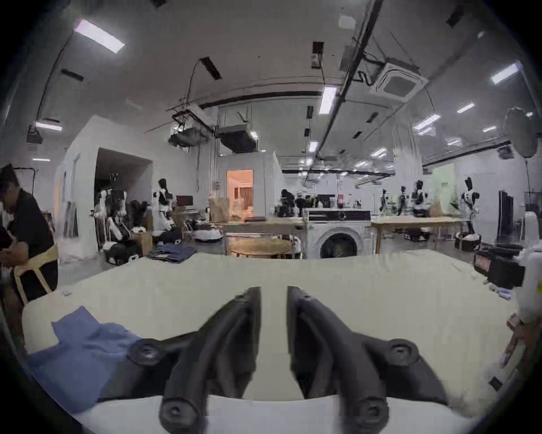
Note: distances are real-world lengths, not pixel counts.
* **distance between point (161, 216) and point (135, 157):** 7 feet
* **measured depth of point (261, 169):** 21 feet
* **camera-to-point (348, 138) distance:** 25 feet
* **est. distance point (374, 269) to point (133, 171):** 20 feet
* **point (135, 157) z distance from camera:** 11 feet
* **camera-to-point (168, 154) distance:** 15 feet
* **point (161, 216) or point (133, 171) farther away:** Point (133, 171)
